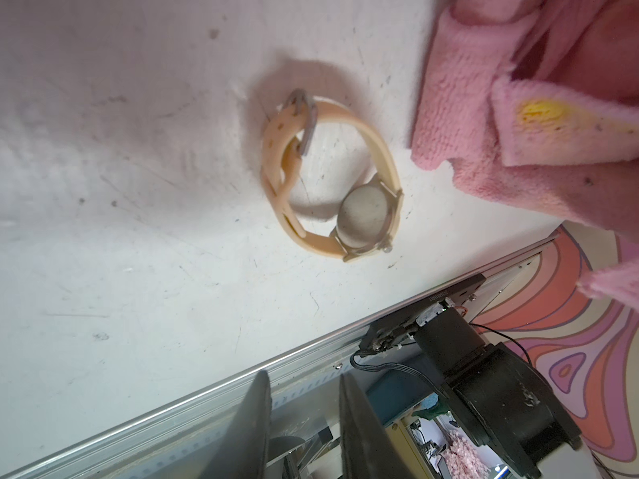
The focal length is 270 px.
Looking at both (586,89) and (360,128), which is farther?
(586,89)

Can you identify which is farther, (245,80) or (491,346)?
(491,346)

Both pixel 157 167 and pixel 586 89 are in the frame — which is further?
pixel 586 89

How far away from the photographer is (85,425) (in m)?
0.153

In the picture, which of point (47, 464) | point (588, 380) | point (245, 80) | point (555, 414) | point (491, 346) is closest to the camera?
point (245, 80)

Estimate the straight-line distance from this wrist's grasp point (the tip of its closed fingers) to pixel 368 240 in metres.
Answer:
0.060

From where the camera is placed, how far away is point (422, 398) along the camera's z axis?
48.6 cm

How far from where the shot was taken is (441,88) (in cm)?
10.1

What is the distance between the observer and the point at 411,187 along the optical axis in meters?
0.158

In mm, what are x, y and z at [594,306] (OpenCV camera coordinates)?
(444, 101, 464)

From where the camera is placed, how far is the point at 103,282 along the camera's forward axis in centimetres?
9.6

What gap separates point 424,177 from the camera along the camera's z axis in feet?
0.519

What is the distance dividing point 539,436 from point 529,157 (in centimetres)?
27.2

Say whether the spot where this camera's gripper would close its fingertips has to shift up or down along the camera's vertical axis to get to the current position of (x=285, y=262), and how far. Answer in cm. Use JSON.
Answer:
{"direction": "up", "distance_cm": 3.8}

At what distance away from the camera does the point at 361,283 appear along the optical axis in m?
0.213

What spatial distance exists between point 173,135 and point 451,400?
13.25 inches

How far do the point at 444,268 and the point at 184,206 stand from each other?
27.3 cm

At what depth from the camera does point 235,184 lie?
0.321 feet

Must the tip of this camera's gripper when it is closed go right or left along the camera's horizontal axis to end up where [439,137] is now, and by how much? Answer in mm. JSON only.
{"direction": "right", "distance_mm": 55}

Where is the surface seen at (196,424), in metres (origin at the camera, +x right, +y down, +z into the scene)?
(-0.111, 0.156, 0.236)

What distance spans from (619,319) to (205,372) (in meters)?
0.598

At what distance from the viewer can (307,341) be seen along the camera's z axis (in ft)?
0.781

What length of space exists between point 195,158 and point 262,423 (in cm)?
7.7

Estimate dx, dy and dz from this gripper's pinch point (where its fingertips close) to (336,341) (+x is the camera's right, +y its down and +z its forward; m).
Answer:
(0.022, 0.047, 0.179)

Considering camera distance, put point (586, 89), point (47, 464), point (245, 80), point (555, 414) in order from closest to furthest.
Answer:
1. point (245, 80)
2. point (586, 89)
3. point (47, 464)
4. point (555, 414)

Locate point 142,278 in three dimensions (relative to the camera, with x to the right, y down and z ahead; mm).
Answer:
(-72, 15, 103)

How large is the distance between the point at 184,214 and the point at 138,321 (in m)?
0.060
